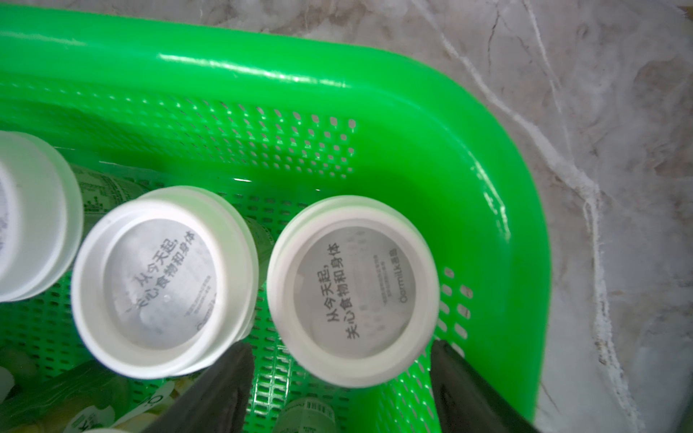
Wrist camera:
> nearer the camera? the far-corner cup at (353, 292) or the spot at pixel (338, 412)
The far-corner cup at (353, 292)
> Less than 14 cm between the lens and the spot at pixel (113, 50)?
Yes
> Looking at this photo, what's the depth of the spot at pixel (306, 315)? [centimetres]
9.6 cm
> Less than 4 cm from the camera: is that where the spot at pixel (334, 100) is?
No
